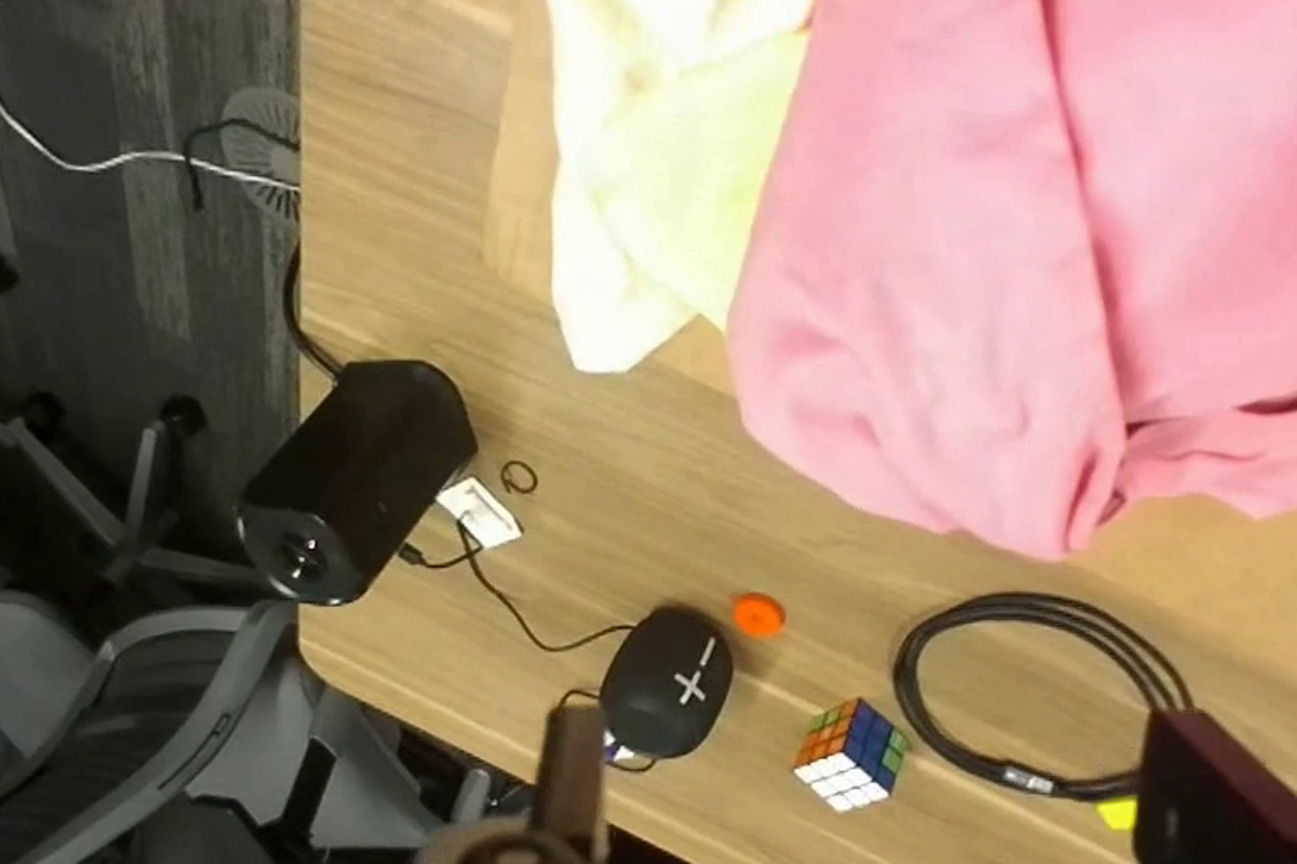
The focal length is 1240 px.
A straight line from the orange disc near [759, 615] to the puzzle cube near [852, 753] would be 13.3 cm long.
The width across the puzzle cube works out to 8.2 cm.
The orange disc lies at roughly 97.6 cm from the camera.
